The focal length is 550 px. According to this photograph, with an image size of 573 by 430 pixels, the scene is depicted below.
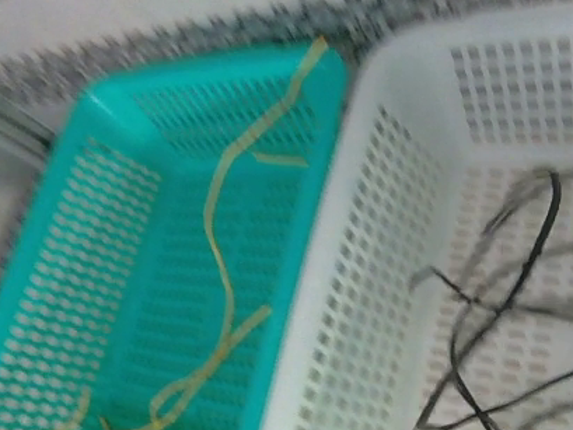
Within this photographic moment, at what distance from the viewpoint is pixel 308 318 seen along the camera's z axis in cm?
30.0

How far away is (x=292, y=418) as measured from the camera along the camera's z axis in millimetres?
284

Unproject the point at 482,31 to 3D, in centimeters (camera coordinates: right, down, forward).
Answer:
(11.4, -10.7, 32.1)

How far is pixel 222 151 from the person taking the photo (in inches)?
20.02

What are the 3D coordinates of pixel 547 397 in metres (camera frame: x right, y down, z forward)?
(0.154, 0.107, 0.303)

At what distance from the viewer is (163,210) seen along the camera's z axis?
535 mm

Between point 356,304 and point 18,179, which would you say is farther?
point 18,179

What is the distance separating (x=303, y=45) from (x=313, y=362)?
215mm

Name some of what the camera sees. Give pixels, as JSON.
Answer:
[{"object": "thin black cables", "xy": [540, 240]}]

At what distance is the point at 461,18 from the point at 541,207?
0.132 m

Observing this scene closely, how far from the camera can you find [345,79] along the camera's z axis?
0.359m

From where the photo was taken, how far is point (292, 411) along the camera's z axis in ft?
0.936

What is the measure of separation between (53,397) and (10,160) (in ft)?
1.222

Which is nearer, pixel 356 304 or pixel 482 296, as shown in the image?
pixel 356 304

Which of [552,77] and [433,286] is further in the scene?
[433,286]

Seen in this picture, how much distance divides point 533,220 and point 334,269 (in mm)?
145

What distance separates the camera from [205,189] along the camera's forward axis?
52.2 centimetres

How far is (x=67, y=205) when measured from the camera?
0.476 m
